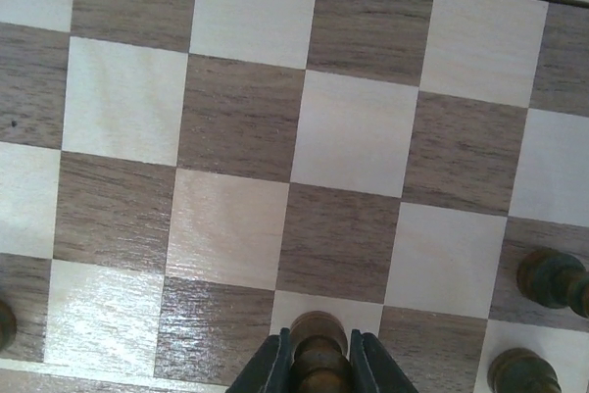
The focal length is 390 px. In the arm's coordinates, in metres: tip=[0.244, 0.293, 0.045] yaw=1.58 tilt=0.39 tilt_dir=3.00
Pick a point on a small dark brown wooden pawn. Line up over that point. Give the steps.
Small dark brown wooden pawn: pixel (320, 376)
Spot straight below the gripper: (320, 354)
Error right in the picture: about -0.001 m
Error up in the picture: about 0.003 m
Picture right, in the arm's axes = (cos(yaw), sin(yaw)) = (cos(1.58), sin(1.58)) = (-0.009, 1.000)
Picture up, in the arm's axes = (-sin(yaw), cos(yaw)) = (-1.000, -0.009)
Move = error right * picture right + error up * picture up = -0.001 * (-0.009, 1.000) + 0.003 * (-1.000, -0.009) = (-0.003, -0.001) m
New position = tip + move = (0.244, 0.293) + (-0.003, -0.001) = (0.241, 0.292) m
Distance to move = sqrt((-0.003)^2 + (-0.001)^2) = 0.003 m
Lined up to begin with (within 0.02 m)? 0.003 < 0.02, so yes
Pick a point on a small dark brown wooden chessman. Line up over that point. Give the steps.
Small dark brown wooden chessman: pixel (552, 277)
Spot straight below the gripper: (320, 354)
Error right in the picture: about 0.060 m
Error up in the picture: about 0.017 m
Picture right, in the arm's axes = (cos(yaw), sin(yaw)) = (cos(1.58), sin(1.58)) = (-0.009, 1.000)
Picture up, in the arm's axes = (-sin(yaw), cos(yaw)) = (-1.000, -0.009)
Move = error right * picture right + error up * picture up = 0.060 * (-0.009, 1.000) + 0.017 * (-1.000, -0.009) = (-0.018, 0.060) m
New position = tip + move = (0.244, 0.293) + (-0.018, 0.060) = (0.226, 0.353) m
Distance to move = sqrt((-0.018)^2 + 0.060^2) = 0.063 m
Lined up to begin with (within 0.02 m)? 0.063 >= 0.02, so no
